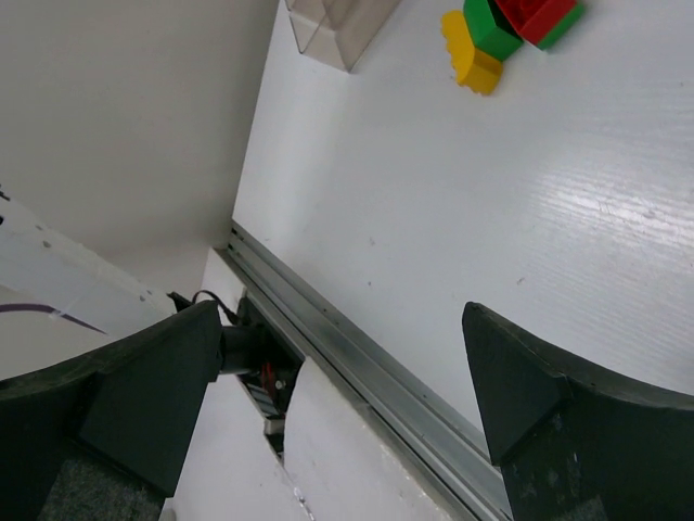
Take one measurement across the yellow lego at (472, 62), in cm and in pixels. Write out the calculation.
Real size: about 6.4 cm
Opposite edges: (441, 24), (493, 89)
Apparent size = sqrt((493 - 441)^2 + (89 - 24)^2) = 83 px
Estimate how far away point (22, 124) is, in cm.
59.2
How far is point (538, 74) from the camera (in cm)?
28.5
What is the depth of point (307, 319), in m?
0.507
